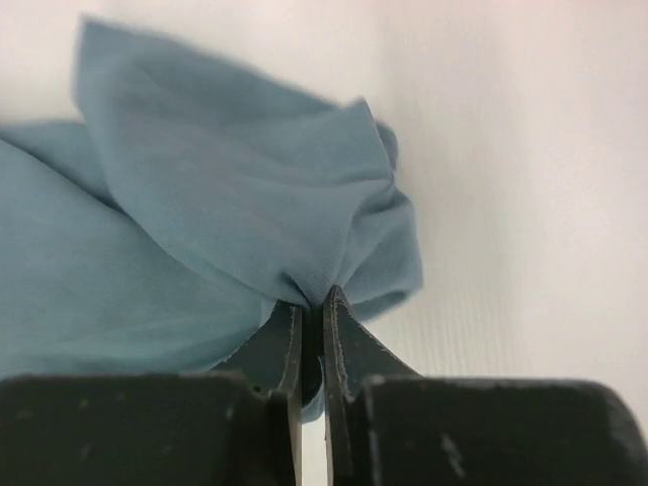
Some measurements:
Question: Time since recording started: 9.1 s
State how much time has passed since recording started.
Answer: 9.1 s

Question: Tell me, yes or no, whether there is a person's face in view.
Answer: No, there is no face in view.

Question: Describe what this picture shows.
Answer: A dark two-fingered gripper is pinching a piece of blue-grey fabric above a pale, plain surface.

Question: Which of these is closer to the viewer: the spot at <624, 267> or the shirt at pixel <227, 192>?
Answer: The shirt at pixel <227, 192> is closest.

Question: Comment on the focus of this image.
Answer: Slightly soft and blurry

